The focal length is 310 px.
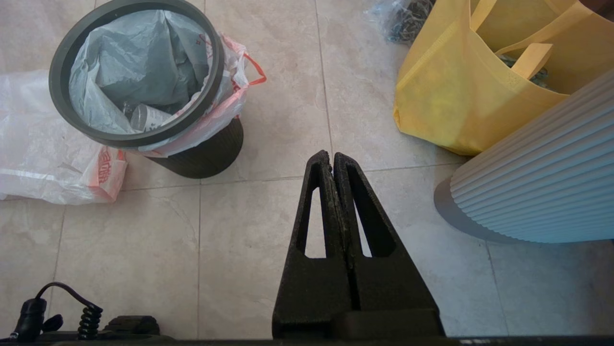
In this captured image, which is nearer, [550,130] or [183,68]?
[550,130]

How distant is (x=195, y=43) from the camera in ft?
1.730

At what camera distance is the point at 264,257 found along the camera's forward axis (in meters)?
0.656

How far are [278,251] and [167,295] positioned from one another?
0.244m

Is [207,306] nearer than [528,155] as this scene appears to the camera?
No

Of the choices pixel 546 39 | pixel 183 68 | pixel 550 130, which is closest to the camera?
pixel 550 130

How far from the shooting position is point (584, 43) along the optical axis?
43.1 cm

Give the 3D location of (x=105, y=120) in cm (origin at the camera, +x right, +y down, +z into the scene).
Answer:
(-30.8, -8.0, 46.8)

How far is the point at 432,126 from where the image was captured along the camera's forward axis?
0.634 m

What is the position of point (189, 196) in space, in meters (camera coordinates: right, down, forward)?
(-0.266, 0.051, 0.698)

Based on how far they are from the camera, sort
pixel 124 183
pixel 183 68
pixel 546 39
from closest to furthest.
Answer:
pixel 546 39 < pixel 183 68 < pixel 124 183

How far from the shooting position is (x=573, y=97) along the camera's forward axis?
1.083 feet

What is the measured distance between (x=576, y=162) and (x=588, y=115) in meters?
0.055

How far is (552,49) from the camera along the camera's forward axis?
0.461 m

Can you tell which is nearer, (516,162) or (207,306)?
(516,162)

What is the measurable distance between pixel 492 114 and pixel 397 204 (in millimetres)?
275

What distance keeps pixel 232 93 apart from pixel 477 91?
389mm

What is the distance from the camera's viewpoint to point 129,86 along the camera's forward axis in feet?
1.756

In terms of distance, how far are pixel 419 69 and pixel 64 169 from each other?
71.0cm

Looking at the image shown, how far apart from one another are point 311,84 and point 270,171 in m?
0.242

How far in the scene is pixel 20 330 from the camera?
16.08 inches

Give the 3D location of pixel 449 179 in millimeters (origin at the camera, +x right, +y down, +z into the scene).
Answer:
(285, 12, 619)

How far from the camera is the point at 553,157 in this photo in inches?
13.66
